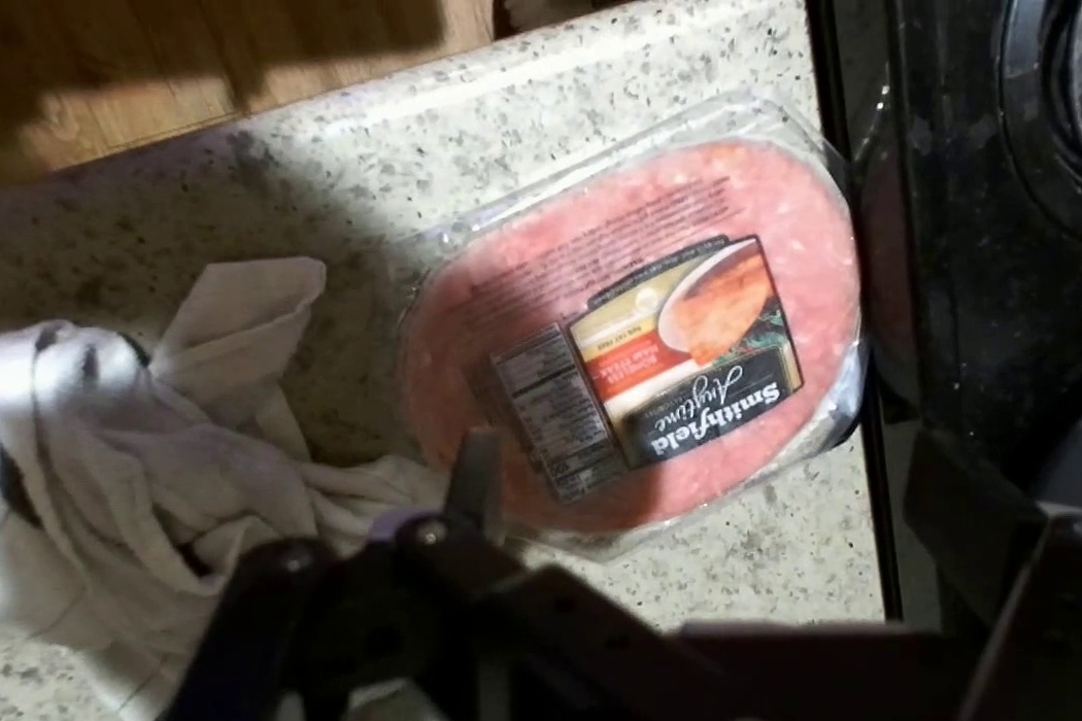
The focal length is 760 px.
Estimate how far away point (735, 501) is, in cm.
39.8
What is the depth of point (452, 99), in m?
0.301
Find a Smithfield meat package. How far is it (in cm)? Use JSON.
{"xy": [632, 335], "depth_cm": 33.8}
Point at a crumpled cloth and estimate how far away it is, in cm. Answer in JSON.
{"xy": [123, 444], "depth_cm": 26.0}
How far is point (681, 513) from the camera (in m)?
0.376
